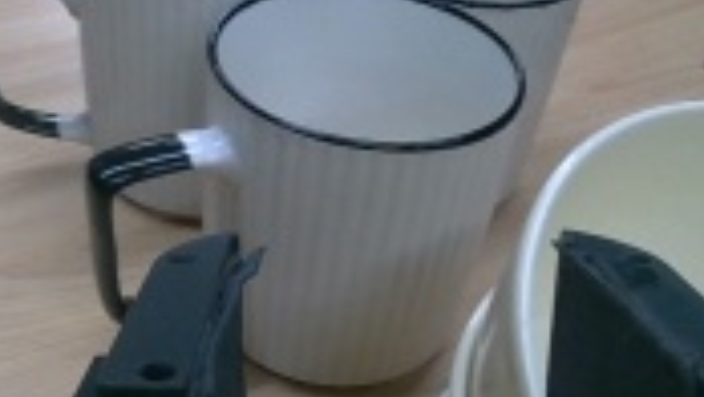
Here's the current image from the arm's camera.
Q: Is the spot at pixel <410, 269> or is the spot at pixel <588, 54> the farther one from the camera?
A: The spot at pixel <588, 54>.
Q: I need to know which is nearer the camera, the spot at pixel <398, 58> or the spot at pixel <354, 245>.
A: The spot at pixel <354, 245>.
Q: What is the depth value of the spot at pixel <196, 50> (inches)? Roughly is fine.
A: 11 inches.
